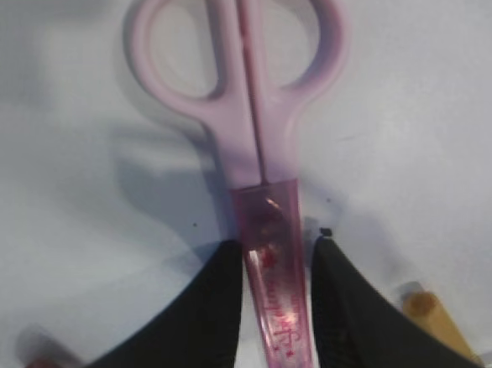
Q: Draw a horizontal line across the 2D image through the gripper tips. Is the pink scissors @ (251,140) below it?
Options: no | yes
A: no
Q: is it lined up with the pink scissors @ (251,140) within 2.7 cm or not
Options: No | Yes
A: No
